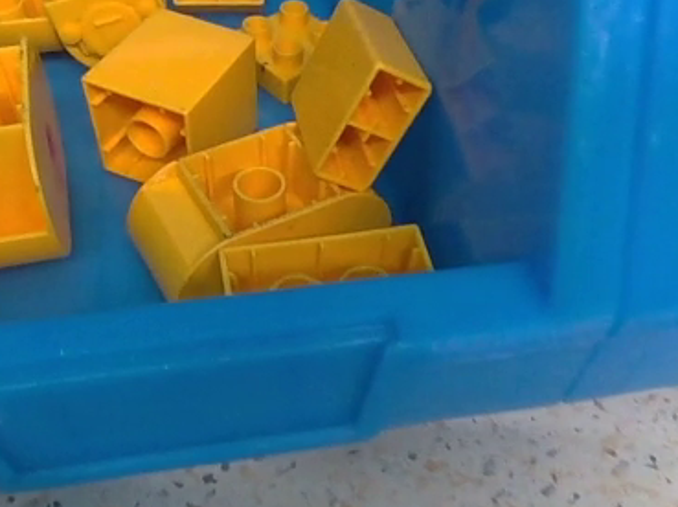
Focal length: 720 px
how wide would u say the orange lego seen at (171, 94) is Roughly 4.8 centimetres.
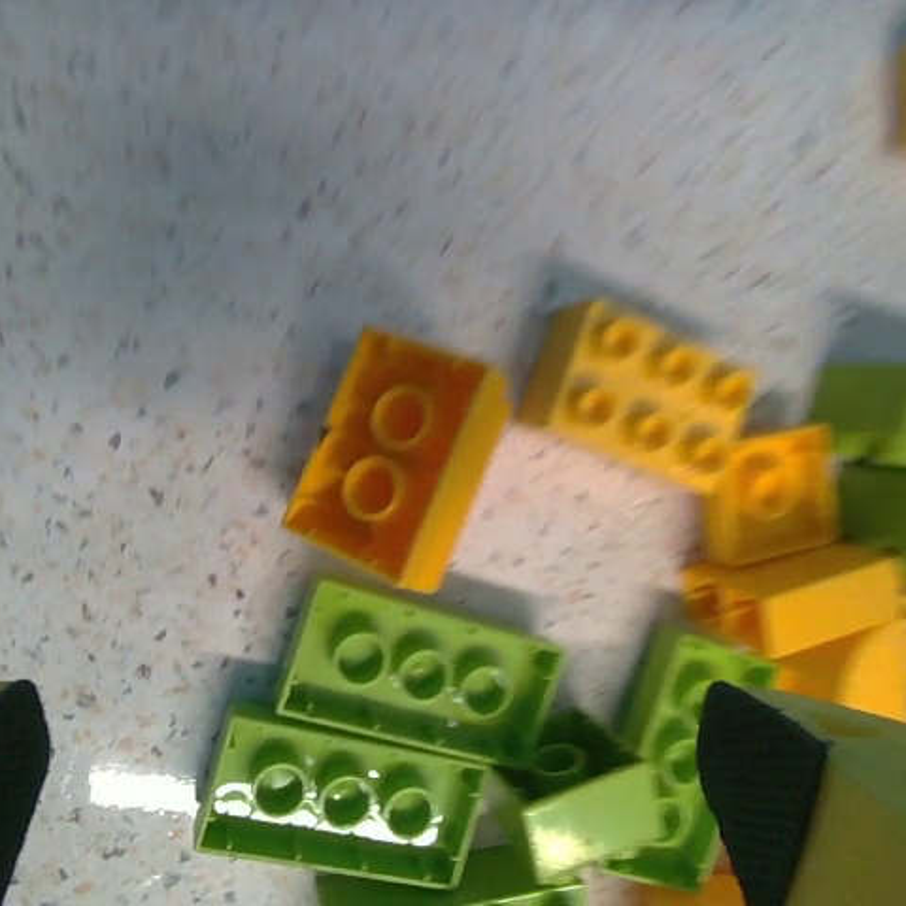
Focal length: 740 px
how wide would u say the green brick seen at (389, 669) is Roughly 3.2 centimetres.
